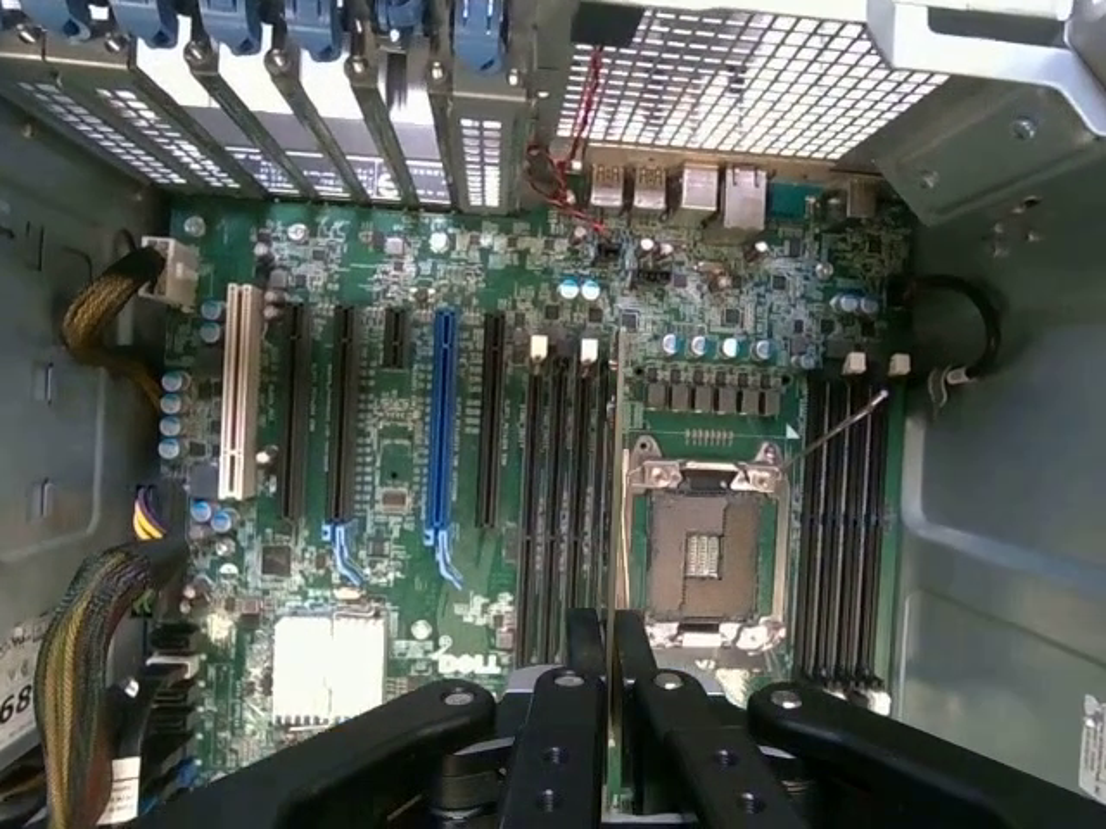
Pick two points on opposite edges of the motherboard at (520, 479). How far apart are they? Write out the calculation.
Actual size ≈ 26.4 cm
Edge pixels: (183, 489), (801, 472)
Apparent size = √((801 - 183)² + (489 - 472)²) = 618 px
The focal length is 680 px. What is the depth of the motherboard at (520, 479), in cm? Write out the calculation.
Distance from the camera = focal length · actual size / apparent size = 680 · 26.4 / 618 = 29.0 cm
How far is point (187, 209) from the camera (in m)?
0.279
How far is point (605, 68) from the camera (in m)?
0.190
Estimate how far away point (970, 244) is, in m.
0.266
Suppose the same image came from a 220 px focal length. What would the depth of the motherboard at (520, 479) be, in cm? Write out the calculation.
Distance from the camera = focal length · actual size / apparent size = 220 · 26.4 / 618 = 9.4 cm
